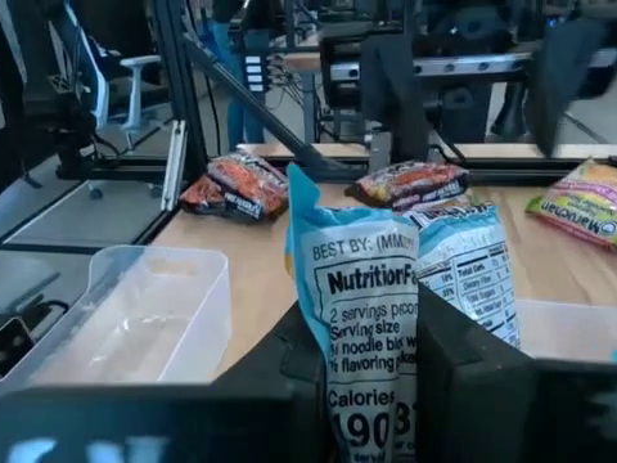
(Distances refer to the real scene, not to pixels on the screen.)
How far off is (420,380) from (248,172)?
546 mm

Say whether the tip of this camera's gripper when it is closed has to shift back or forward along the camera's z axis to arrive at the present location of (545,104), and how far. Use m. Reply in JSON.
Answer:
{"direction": "forward", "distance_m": 0.111}

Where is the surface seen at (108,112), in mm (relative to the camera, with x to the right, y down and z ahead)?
(-1173, -697, 2431)

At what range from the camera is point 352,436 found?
0.257ft

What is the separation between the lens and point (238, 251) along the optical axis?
0.535 meters

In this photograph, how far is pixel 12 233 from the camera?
7.391 feet

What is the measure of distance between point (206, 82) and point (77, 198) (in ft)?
7.619

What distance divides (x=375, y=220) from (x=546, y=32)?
21.9 centimetres

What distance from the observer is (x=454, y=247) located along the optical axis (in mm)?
118

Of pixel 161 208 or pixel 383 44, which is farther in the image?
pixel 161 208

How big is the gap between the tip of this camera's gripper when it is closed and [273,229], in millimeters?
472

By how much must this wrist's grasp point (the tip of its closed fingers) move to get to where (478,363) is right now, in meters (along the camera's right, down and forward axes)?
(0.015, 0.002, -0.046)

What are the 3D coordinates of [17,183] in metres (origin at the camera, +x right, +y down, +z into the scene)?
(-1.948, -0.322, 2.767)

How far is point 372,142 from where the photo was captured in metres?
0.770

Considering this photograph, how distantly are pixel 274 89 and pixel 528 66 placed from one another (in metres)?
1.964

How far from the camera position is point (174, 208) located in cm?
64.3

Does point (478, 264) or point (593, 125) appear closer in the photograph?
point (478, 264)

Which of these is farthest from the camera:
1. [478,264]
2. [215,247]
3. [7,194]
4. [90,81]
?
[7,194]

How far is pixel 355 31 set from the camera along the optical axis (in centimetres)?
24.8

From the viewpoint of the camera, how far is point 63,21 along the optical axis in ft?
7.051

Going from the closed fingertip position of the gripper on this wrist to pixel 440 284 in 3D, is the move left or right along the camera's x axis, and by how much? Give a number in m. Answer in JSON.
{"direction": "right", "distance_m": 0.025}

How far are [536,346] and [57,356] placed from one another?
0.446 m

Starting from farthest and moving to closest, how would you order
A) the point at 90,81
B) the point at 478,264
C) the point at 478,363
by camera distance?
the point at 90,81, the point at 478,264, the point at 478,363

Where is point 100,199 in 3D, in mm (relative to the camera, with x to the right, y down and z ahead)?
(-1271, -193, 2544)

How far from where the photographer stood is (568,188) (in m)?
0.531

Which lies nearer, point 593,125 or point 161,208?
point 161,208

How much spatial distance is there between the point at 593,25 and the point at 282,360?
25.9cm
